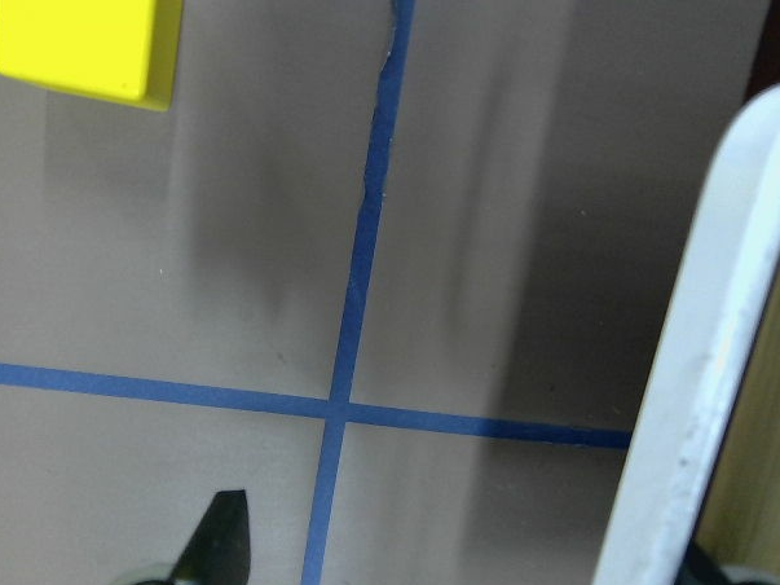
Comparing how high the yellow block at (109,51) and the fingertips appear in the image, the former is higher.
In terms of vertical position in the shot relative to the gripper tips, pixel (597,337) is further up.
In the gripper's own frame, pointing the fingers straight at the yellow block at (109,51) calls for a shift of 10.1 centimeters left and 11.3 centimeters up.
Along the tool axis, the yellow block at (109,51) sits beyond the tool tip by 6.2 centimeters.
